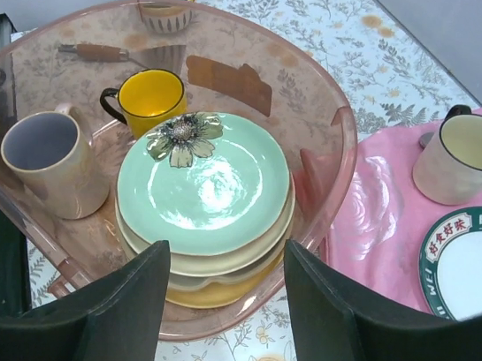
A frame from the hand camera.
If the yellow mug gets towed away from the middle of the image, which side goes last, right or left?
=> Right
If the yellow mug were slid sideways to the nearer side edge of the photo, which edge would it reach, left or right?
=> Left
